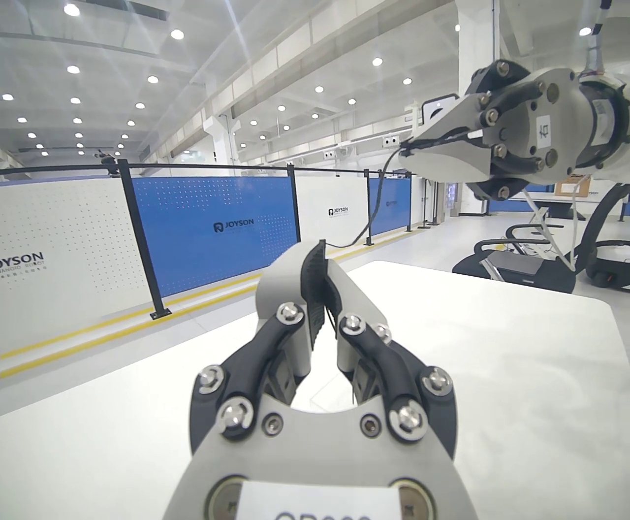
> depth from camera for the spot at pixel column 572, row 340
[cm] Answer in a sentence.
The spot at pixel column 572, row 340 is at a depth of 34.1cm.
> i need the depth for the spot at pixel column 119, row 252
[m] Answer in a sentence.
The spot at pixel column 119, row 252 sits 1.716m from the camera.
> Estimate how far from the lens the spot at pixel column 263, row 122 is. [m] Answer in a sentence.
The distance between the lens and the spot at pixel column 263, row 122 is 5.824m.
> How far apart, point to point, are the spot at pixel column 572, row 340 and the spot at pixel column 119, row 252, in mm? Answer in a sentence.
In the real scene, the spot at pixel column 572, row 340 and the spot at pixel column 119, row 252 are separated by 2368mm, point to point.
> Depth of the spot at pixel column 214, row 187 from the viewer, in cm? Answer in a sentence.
The spot at pixel column 214, row 187 has a depth from the camera of 211.0cm.
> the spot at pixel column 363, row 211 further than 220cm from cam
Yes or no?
Yes.
